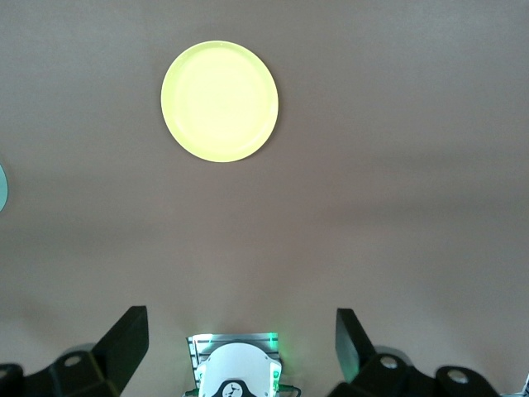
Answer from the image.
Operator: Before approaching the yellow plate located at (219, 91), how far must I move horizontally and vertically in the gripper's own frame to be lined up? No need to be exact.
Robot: 6 centimetres to the left; 19 centimetres up.
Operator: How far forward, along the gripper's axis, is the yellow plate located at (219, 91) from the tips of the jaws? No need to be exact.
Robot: 37 centimetres.
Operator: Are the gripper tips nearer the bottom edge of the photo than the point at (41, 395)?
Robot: No.
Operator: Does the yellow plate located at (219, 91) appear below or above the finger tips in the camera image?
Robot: Above.
